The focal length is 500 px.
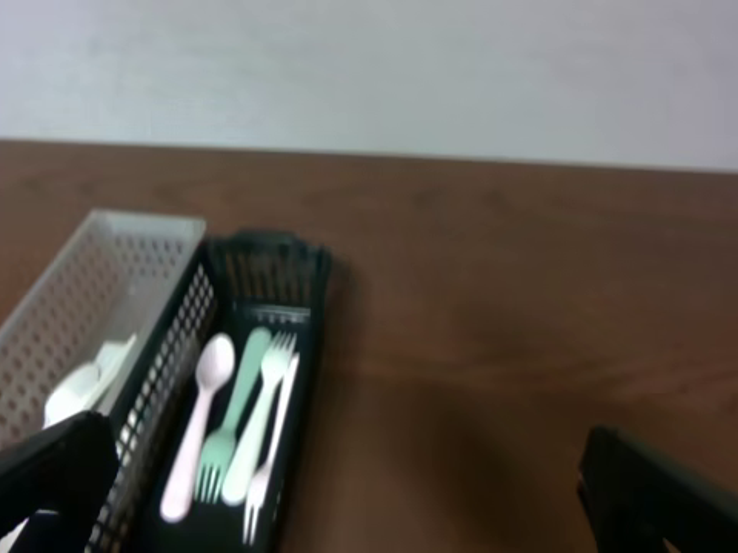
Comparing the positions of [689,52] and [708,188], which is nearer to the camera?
[689,52]

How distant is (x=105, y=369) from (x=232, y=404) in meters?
0.134

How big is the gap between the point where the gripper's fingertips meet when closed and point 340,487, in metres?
0.320

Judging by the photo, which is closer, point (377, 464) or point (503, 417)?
point (377, 464)

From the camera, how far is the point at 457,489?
0.387 metres

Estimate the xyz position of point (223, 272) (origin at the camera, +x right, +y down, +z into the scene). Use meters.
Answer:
(-0.138, -0.004, 0.468)

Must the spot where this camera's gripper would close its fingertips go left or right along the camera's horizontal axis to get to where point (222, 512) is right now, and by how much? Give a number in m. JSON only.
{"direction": "left", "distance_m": 0.104}

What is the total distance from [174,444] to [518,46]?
1.747ft

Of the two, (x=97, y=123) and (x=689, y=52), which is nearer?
(x=689, y=52)

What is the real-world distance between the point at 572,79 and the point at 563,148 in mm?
93

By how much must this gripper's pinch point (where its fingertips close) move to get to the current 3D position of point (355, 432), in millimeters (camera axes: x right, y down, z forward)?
(-6, 96, 322)

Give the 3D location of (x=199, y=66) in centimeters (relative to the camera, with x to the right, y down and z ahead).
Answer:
(-21.3, -26.3, 61.1)

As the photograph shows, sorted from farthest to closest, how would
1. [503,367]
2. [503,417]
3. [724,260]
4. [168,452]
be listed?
[724,260]
[503,367]
[503,417]
[168,452]

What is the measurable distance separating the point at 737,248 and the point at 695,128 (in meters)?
0.156

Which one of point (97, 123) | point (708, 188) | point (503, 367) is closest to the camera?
point (503, 367)

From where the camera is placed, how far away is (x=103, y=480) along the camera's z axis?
0.304ft

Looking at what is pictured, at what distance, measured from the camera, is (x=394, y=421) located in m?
0.424

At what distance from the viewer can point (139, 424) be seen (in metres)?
0.359

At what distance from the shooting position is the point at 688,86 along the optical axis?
0.572m

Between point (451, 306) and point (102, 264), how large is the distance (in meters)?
0.350

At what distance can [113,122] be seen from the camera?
0.686 m

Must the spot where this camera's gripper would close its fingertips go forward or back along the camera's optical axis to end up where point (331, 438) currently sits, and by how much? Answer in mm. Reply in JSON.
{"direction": "forward", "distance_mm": 318}

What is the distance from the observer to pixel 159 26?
22.75 inches

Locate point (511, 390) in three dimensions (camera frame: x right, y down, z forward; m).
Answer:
(0.124, 0.100, 0.443)

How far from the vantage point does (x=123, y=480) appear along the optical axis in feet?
1.122

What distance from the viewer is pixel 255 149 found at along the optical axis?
0.693 m

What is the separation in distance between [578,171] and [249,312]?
453mm
